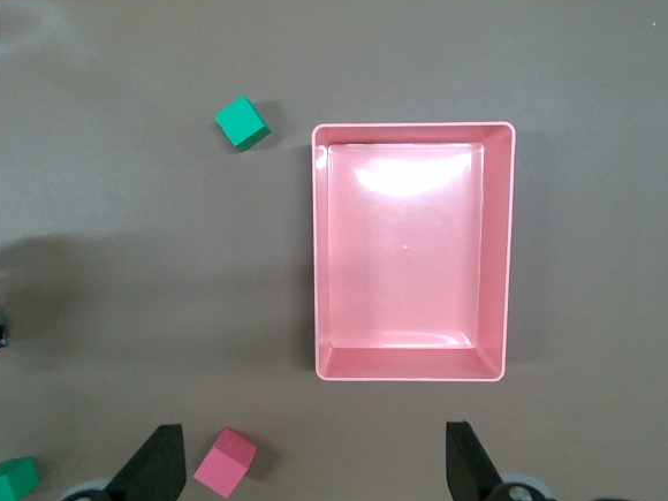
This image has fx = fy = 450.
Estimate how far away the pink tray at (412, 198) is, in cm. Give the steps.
Physical size ≈ 32.8 cm
Edge pixels: (413, 124), (413, 379)
Apparent size = 379 - 124 = 255 px
Depth = focal length × physical size / apparent size = 450 × 32.8 / 255 = 57.9 cm
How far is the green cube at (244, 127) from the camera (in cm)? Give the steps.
Physical size ≈ 5.7 cm
Edge pixels: (229, 105), (255, 142)
Apparent size = √((255 - 229)² + (142 - 105)²) = 45 px
Depth = focal length × physical size / apparent size = 450 × 5.7 / 45 = 57.0 cm
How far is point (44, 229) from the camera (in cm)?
67.6
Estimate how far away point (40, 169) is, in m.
0.66
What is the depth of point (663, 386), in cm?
65.9
